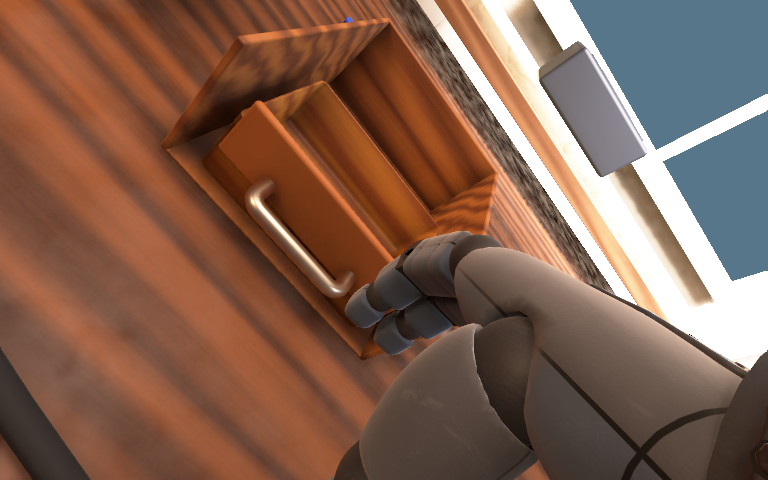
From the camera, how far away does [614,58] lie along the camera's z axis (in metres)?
1.507

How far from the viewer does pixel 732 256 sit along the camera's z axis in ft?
5.696

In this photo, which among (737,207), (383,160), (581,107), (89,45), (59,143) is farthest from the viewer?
(737,207)

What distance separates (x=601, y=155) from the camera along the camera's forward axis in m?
1.140

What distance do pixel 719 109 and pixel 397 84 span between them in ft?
5.287

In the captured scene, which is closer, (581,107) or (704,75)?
(581,107)

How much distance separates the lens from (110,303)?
0.786ft

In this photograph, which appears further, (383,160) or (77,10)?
(383,160)

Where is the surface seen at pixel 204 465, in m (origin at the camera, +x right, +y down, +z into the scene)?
(-0.111, 0.139, 0.238)

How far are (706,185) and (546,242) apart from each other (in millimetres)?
1070

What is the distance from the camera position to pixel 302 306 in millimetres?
350

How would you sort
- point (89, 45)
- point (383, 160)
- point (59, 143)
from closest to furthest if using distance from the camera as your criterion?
point (59, 143) → point (89, 45) → point (383, 160)

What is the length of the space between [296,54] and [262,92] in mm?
51

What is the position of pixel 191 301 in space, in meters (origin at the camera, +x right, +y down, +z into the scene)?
(-0.138, 0.044, 0.277)

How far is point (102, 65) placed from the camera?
30.9 cm

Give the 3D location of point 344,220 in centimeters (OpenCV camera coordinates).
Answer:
(-3.1, -1.5, 30.2)

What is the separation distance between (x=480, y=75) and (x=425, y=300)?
5.730ft

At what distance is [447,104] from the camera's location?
1.736 ft

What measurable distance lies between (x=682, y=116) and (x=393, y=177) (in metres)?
1.655

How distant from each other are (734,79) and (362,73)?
163.2cm

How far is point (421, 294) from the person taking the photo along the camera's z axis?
0.160 meters

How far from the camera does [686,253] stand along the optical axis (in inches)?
66.51

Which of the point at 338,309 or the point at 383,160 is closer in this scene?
the point at 338,309
